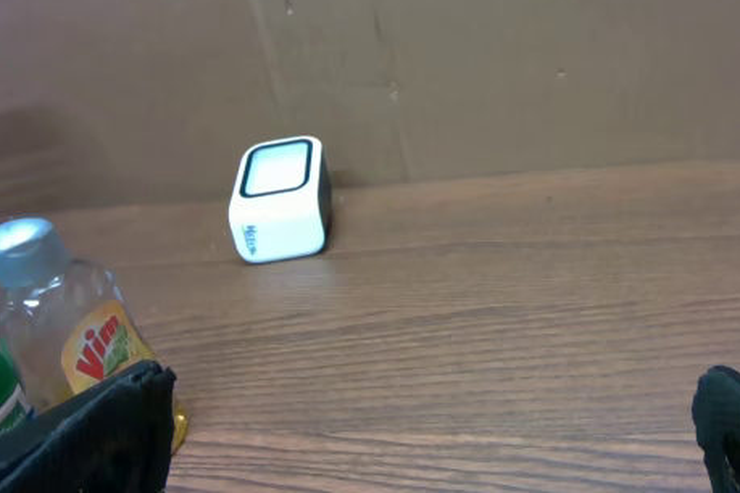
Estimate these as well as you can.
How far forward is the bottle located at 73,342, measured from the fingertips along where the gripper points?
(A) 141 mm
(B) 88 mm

(A) 141 mm

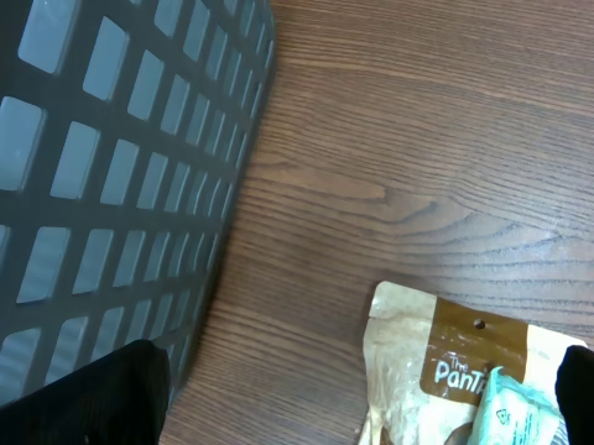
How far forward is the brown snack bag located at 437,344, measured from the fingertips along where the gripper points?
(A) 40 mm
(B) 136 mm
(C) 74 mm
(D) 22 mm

(B) 136 mm

